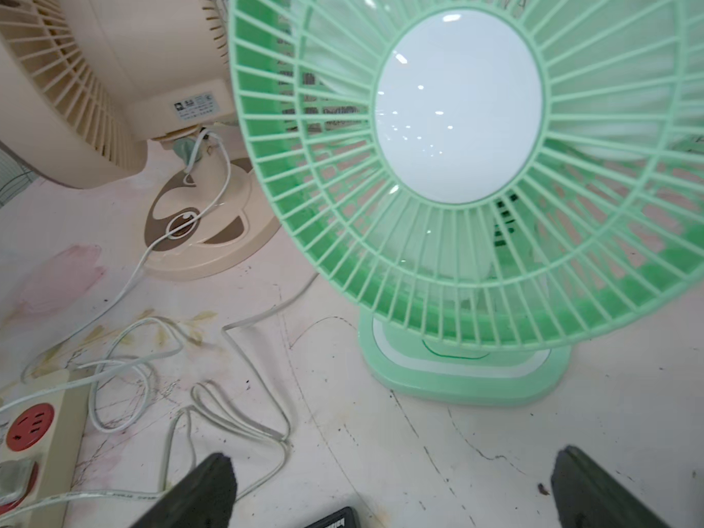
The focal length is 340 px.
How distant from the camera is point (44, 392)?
0.350m

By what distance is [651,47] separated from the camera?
0.088m

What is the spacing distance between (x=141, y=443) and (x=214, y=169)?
0.929 feet

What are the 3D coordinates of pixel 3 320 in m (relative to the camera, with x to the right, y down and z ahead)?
(-0.421, 0.065, 0.470)

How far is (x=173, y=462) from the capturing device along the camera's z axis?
1.031 feet

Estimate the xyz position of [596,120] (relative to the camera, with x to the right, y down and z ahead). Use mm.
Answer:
(77, -42, 102)

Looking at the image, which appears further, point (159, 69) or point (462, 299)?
point (159, 69)

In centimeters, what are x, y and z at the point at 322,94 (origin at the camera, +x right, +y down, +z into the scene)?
(-1.1, -6.5, 14.4)

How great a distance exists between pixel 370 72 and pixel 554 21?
0.062 metres

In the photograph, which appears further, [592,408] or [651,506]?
[592,408]

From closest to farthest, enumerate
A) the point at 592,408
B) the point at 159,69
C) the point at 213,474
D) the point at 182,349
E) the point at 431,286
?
the point at 213,474
the point at 431,286
the point at 592,408
the point at 159,69
the point at 182,349

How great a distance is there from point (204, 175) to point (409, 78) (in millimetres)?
377

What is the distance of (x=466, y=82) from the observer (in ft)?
0.381

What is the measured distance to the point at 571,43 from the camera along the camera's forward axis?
3.87 inches

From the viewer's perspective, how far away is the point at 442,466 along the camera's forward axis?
260 millimetres

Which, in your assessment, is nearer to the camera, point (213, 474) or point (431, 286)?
point (213, 474)

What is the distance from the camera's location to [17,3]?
0.893ft

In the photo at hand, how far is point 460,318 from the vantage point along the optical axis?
0.523ft

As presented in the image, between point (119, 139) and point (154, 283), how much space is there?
0.545ft

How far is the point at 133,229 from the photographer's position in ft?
1.730

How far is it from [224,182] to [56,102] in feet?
0.609

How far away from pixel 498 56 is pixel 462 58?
0.47 inches

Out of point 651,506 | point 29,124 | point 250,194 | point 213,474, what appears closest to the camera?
point 213,474
